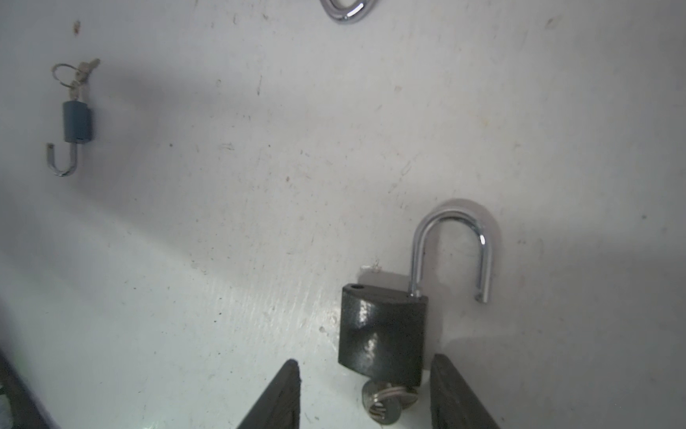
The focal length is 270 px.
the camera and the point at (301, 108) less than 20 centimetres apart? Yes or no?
yes
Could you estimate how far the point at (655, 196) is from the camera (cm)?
6.5 centimetres
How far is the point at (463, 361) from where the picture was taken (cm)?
8.6 centimetres
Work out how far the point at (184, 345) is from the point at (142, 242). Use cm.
7.0 centimetres
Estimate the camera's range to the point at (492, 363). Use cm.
8.2 centimetres
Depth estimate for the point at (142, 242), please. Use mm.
179 millimetres
